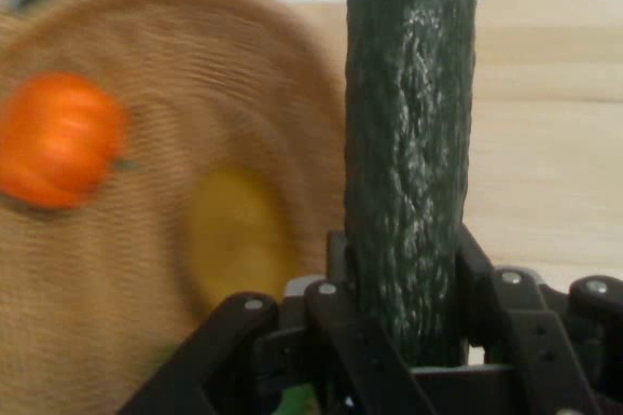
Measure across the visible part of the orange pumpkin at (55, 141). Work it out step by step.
Actual size ≈ 7.5 cm
Edges: (27, 201), (85, 78)
Apparent size = √((85 - 27)² + (201 - 78)²) = 136 px
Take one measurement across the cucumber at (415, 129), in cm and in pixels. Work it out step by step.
Actual size ≈ 2.8 cm
Edges: (346, 127), (469, 132)
Apparent size = √((469 - 346)² + (132 - 127)²) = 123 px
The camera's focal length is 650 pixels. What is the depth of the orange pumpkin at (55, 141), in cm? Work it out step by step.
Depth = focal length × actual size / apparent size = 650 × 7.5 / 136 = 35.8 cm
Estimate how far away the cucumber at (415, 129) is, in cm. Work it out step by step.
Depth = focal length × actual size / apparent size = 650 × 2.8 / 123 = 14.8 cm
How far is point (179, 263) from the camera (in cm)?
37.0
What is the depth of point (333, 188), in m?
0.358
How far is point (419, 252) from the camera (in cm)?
14.5
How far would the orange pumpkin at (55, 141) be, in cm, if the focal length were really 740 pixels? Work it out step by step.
Depth = focal length × actual size / apparent size = 740 × 7.5 / 136 = 40.8 cm
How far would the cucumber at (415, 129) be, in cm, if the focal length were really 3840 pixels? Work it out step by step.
Depth = focal length × actual size / apparent size = 3840 × 2.8 / 123 = 87.4 cm
